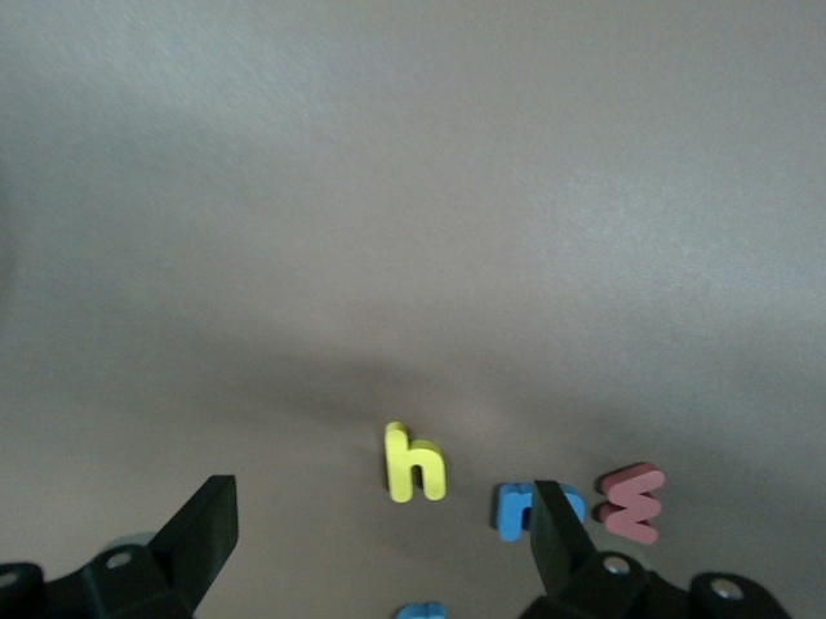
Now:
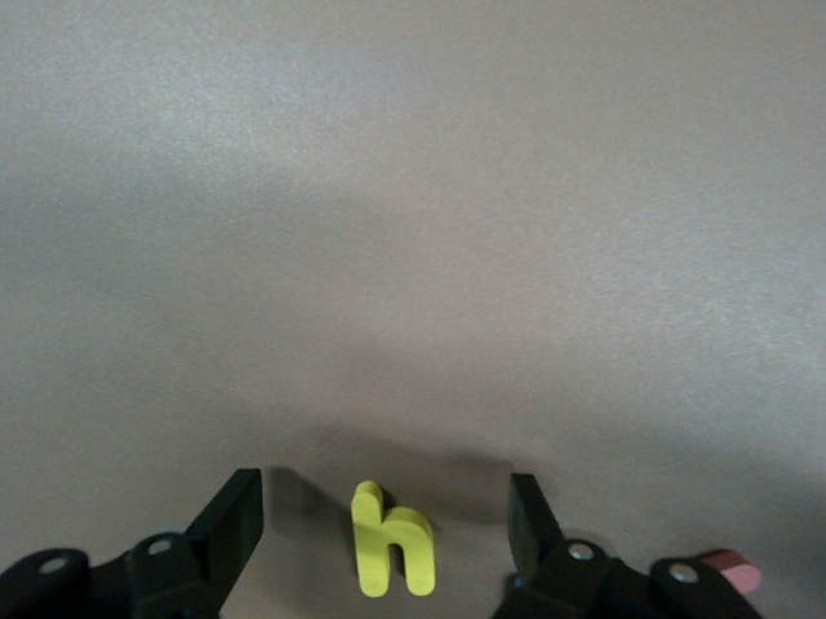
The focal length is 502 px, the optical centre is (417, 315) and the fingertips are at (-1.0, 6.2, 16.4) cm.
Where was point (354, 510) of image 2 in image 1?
[387, 442]
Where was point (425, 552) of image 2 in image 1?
[438, 470]
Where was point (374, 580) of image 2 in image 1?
[401, 491]
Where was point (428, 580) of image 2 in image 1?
[440, 489]
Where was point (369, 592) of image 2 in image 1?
[397, 499]
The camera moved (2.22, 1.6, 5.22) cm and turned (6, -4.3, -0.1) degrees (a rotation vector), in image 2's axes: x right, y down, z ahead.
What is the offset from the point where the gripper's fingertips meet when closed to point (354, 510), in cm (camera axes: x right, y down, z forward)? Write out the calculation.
Same point in image 1: (387, 442)
Lens distortion: small
Corrected for the turn = (387, 442) rotated by (-6, 4.3, 0.1) degrees = (424, 499)
Disparity in x = 424 - 354 = 70 px
Pixels from centre = 424 - 417 = 7 px
Depth = (focal length × move right - pixels from centre × move ahead) / disparity = (502 × 2.22 - 7 × 5.22) / 70 = (1114.44 - 36.54) / 70 = 1077.9 / 70 = 15.4 cm
Right of the camera = (x - centre x) × depth / focal length = (354 - 417) × 15.4 / 502 = -1.9 cm
Down from the camera = (y - centre y) × depth / focal length = (510 - 315) × 15.4 / 502 = 6.0 cm
Offset = (right, down, depth) - fingertips = (-1.9, 6.0, 15.4) - (-1.0, 6.2, 16.4) = (-0.9, -0.2, -1.0) cm
Between the fingers? yes
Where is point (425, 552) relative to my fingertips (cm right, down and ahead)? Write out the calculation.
Same point in image 1: (438, 470)
Lens distortion: small
Corrected for the turn = (438, 470) rotated by (-6, 4.3, 0.1) degrees = (477, 531)
Disparity in x = 477 - 425 = 52 px
Pixels from centre = 477 - 417 = 60 px
Depth = (focal length × move right - pixels from centre × move ahead) / disparity = (502 × 2.22 - 60 × 5.22) / 52 = (1114.44 - 313.2) / 52 = 801.24 / 52 = 15.4 cm
Right of the camera = (x - centre x) × depth / focal length = (425 - 417) × 15.4 / 502 = 0.2 cm
Down from the camera = (y - centre y) × depth / focal length = (552 - 315) × 15.4 / 502 = 7.3 cm
Offset = (right, down, depth) - fingertips = (0.2, 7.3, 15.4) - (-1.0, 6.2, 16.4) = (1.2, 1.1, -1.0) cm
Between the fingers? maybe
